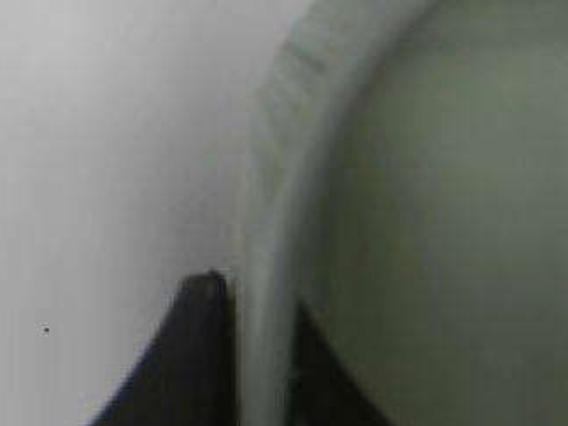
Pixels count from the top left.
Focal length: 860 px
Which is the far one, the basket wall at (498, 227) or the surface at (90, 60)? surface at (90, 60)
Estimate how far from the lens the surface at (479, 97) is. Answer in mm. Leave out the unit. 180
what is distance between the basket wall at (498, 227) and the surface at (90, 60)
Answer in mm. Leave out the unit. 151
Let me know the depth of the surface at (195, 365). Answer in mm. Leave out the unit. 94
